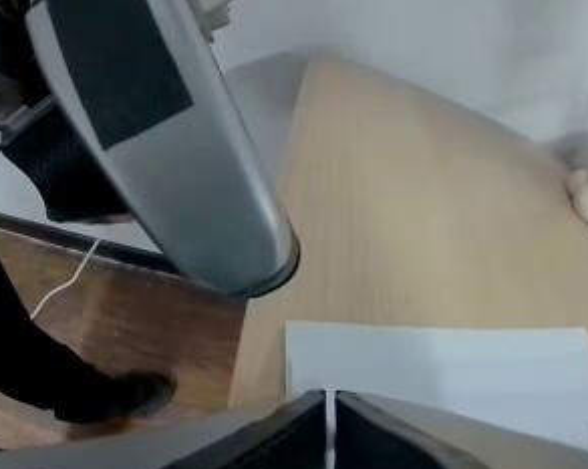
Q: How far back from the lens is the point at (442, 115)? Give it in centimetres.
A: 34.9 centimetres
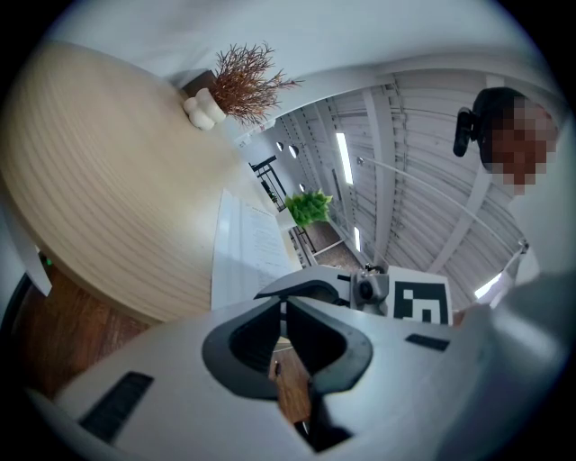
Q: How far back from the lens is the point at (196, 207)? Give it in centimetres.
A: 16.4 centimetres
